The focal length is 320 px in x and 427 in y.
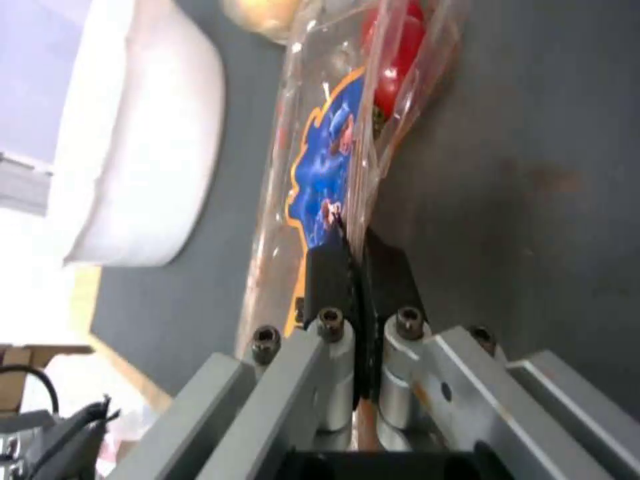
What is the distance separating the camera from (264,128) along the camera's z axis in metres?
0.278

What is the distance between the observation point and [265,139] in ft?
0.903

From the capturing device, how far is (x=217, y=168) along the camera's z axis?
1.041ft

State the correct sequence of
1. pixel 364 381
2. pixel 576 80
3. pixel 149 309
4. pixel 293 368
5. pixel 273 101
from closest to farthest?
pixel 293 368 < pixel 364 381 < pixel 576 80 < pixel 273 101 < pixel 149 309

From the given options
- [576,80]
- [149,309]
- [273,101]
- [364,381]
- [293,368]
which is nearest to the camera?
[293,368]

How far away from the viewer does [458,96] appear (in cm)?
16.7

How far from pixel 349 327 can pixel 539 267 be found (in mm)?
91

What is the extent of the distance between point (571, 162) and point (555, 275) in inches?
1.39

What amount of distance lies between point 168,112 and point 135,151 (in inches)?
1.37

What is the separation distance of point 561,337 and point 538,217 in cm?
3.8

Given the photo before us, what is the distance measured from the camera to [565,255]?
0.128m

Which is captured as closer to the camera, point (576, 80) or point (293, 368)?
point (293, 368)

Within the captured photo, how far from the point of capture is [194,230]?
333 millimetres

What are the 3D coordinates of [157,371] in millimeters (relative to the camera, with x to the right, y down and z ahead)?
(-177, 106, 347)

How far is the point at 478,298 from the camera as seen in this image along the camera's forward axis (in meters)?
0.147

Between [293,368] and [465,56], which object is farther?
[465,56]

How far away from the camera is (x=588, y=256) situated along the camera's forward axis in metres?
0.123

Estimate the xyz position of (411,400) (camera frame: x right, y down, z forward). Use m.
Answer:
(0.025, 0.034, 0.092)

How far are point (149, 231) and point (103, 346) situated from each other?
0.880 ft

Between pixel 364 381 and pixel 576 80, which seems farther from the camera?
pixel 576 80

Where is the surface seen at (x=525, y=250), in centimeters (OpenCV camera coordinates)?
(8.7, 0.3, 13.7)

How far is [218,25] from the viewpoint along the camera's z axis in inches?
14.20

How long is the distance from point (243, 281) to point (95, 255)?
126mm
